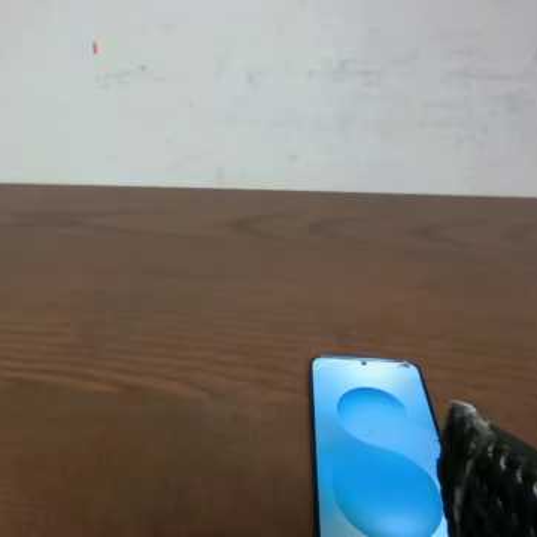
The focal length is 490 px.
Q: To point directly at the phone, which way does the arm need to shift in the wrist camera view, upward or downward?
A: Down
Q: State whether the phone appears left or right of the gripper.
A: Right
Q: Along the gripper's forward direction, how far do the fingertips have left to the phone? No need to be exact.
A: About 132 mm
